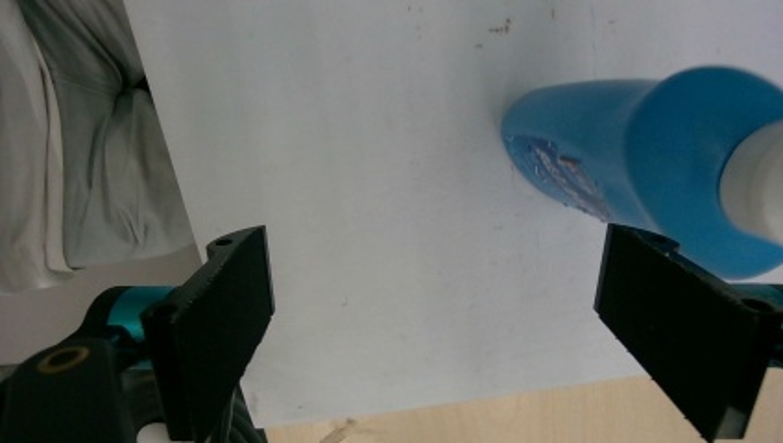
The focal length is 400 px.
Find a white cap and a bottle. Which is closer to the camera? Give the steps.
White cap: at (752, 179), depth ≈ 10.1 cm
Bottle: at (626, 146), depth ≈ 12.9 cm
Compare the depths: 10.1 < 12.9
Closer to the camera: white cap
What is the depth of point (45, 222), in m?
0.391
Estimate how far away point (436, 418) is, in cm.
34.4
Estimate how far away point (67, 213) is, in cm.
39.3
